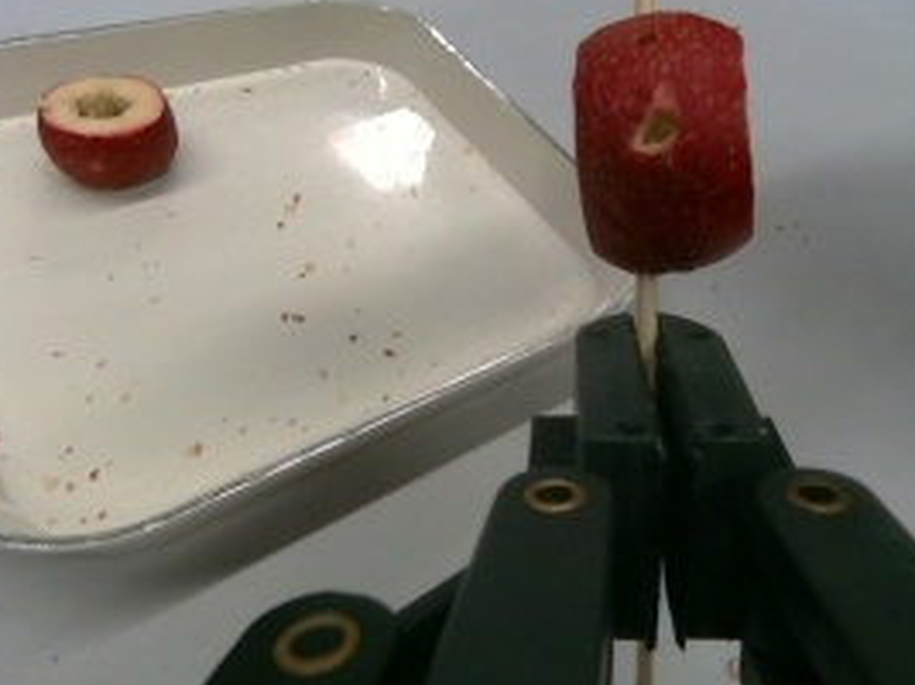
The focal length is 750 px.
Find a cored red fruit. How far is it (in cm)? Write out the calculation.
Location: (663, 138)
Endpoints: (653, 15), (672, 268)
Size in pixels = sqrt((672 - 653)^2 + (268 - 15)^2) = 254 px
Physical size: about 2.8 cm
Distance from the camera = focal length * physical size / size in pixels = 750 * 2.8 / 254 = 8.3 cm
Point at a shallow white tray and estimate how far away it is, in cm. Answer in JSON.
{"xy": [149, 344], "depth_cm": 15.8}
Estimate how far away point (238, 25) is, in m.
0.220
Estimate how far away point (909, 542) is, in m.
0.063
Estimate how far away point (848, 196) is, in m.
0.249
